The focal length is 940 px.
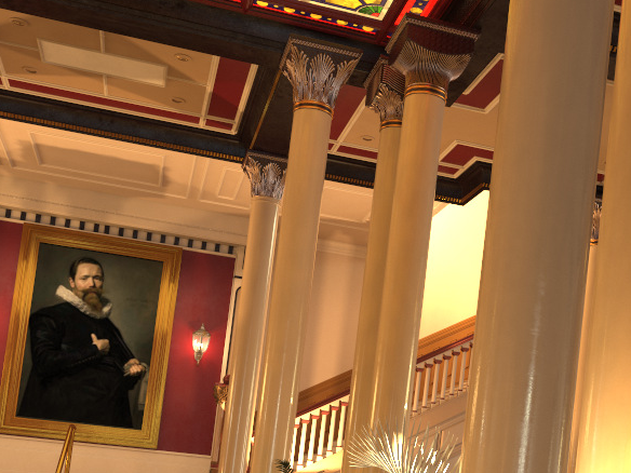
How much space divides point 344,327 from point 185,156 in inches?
190

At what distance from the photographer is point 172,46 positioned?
33.7 feet

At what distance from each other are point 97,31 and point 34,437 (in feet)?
25.7

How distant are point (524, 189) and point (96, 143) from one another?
451 inches

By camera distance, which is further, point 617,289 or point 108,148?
point 108,148

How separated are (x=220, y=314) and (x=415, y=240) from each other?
901 cm

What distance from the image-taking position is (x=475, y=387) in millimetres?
2947

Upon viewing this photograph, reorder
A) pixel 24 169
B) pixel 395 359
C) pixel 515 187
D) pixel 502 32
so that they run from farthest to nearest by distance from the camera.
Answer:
pixel 24 169 → pixel 502 32 → pixel 395 359 → pixel 515 187

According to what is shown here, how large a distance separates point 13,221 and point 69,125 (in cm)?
461

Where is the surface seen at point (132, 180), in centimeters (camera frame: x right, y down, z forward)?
(-281, -79, 1533)

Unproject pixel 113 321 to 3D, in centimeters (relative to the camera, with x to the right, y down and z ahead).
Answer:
(-334, 144, 1616)

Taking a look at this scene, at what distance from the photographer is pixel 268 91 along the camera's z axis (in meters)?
10.5

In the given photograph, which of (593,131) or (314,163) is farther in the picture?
(314,163)

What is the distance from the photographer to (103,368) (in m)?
15.9

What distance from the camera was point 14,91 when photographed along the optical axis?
39.4ft

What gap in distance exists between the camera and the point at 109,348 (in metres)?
16.1

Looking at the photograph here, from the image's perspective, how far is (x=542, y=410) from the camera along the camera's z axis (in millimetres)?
2818

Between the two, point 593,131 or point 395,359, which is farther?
point 395,359

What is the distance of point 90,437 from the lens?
1561cm

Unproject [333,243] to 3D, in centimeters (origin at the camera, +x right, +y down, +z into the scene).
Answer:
(32, 14, 1742)

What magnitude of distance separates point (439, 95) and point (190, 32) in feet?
7.95

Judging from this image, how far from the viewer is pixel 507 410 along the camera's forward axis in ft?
9.29

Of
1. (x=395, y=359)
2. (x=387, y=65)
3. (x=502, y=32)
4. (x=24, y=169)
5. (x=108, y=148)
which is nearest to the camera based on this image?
(x=395, y=359)
